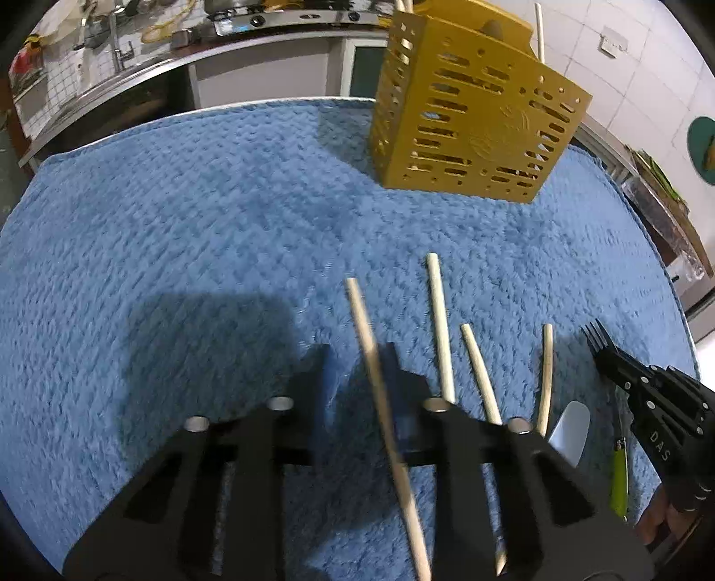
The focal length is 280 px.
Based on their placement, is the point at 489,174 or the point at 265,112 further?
the point at 265,112

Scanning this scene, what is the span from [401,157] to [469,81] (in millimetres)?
72

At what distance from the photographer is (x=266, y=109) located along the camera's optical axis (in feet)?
0.81

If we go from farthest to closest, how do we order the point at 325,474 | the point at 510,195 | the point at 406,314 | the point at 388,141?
the point at 510,195
the point at 388,141
the point at 406,314
the point at 325,474

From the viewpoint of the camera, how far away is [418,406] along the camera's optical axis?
0.08 m

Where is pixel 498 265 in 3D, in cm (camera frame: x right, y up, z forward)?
(9.6, 1.4, 17.0)

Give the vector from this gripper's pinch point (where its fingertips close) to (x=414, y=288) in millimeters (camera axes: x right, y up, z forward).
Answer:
(32, 33, 21)

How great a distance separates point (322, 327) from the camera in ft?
0.44

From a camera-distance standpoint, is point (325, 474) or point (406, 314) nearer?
point (325, 474)

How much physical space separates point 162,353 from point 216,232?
8.1 cm

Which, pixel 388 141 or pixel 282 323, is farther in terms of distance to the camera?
pixel 388 141

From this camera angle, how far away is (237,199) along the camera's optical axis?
17.1cm

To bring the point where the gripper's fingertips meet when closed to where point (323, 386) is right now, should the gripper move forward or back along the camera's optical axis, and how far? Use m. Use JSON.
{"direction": "back", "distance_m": 0.039}

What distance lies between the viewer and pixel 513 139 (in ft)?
0.52

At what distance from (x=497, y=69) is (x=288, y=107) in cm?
22.0

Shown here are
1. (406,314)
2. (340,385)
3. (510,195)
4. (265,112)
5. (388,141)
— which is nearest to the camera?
(340,385)

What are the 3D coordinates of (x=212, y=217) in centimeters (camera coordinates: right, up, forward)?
(-9.5, 4.4, 16.0)

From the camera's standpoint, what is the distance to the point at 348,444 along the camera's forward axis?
0.11 meters

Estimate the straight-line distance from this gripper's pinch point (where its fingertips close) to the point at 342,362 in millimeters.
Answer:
8

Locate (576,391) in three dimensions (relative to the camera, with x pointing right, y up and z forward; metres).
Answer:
(0.144, -0.070, 0.128)

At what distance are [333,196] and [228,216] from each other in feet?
0.24

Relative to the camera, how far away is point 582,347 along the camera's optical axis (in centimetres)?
14.6

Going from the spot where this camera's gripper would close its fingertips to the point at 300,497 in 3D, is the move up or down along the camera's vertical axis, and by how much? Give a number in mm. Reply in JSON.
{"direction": "down", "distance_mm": 56}

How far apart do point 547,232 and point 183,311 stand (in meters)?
0.28

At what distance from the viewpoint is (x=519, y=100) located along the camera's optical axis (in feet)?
0.42

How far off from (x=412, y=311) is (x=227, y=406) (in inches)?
4.09

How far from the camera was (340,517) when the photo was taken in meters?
0.09
